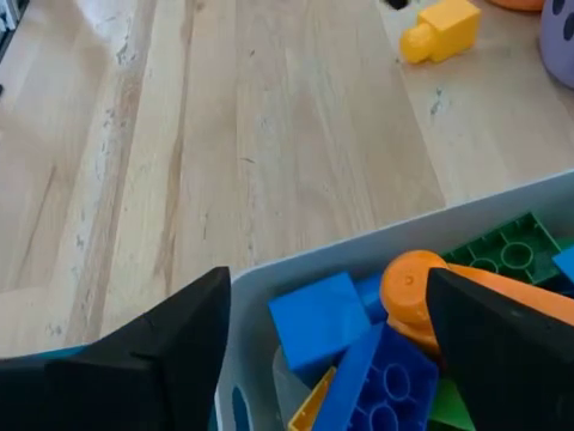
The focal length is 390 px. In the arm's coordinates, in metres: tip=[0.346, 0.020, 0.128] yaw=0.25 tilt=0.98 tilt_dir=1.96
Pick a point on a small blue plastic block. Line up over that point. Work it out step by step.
Small blue plastic block: pixel (379, 399)
Going straight down, the gripper lands at: (348, 340)
Error right in the image: about 0.011 m
Error up in the image: about -0.023 m
Image right, in the arm's axes = (cos(yaw), sin(yaw)) = (cos(0.25), sin(0.25)) = (0.969, 0.247)
Image up, in the arm's axes = (-sin(yaw), cos(yaw)) = (-0.247, 0.969)
Move = error right * image right + error up * image up = 0.011 * (0.969, 0.247) + (-0.023) * (-0.247, 0.969) = (0.016, -0.020) m
Target = tip + move = (0.346, 0.020) + (0.016, -0.020) = (0.362, 0.000) m
Length of the move = sqrt(0.016^2 + (-0.020)^2) = 0.026 m
Lined up before the move (within 0.02 m)? 0.026 >= 0.02, so no
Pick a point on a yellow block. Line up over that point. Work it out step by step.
Yellow block: pixel (307, 412)
Going straight down, the gripper lands at: (348, 340)
Error right in the image: about -0.019 m
Error up in the image: about -0.024 m
Image right, in the arm's axes = (cos(yaw), sin(yaw)) = (cos(0.25), sin(0.25)) = (0.969, 0.247)
Image up, in the arm's axes = (-sin(yaw), cos(yaw)) = (-0.247, 0.969)
Move = error right * image right + error up * image up = -0.019 * (0.969, 0.247) + (-0.024) * (-0.247, 0.969) = (-0.012, -0.028) m
Target = tip + move = (0.346, 0.020) + (-0.012, -0.028) = (0.334, -0.008) m
Length of the move = sqrt((-0.012)^2 + (-0.028)^2) = 0.030 m
Lined up before the move (within 0.02 m)? 0.030 >= 0.02, so no
